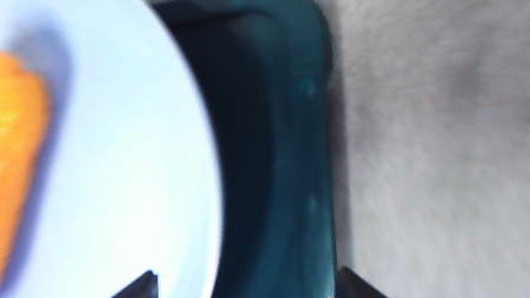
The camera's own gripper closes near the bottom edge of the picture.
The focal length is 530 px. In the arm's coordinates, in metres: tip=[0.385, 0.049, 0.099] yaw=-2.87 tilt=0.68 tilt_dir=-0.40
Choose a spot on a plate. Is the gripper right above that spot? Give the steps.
Plate: pixel (125, 202)
Spot straight below the gripper: (358, 249)
Error right in the picture ≈ -0.098 m
Error up in the picture ≈ 0.014 m
Picture right, in the arm's axes = (cos(yaw), sin(yaw)) = (cos(-2.87), sin(-2.87)) = (-0.963, -0.268)
Picture up, in the arm's axes = (-sin(yaw), cos(yaw)) = (0.268, -0.963)
Move = error right * picture right + error up * picture up = -0.098 * (-0.963, -0.268) + 0.014 * (0.268, -0.963) = (0.098, 0.013) m
Target = tip + move = (0.385, 0.049) + (0.098, 0.013) = (0.483, 0.062) m
Distance to move = sqrt(0.098^2 + 0.013^2) = 0.099 m
Lined up (within 0.02 m)? 0.099 >= 0.02, so no
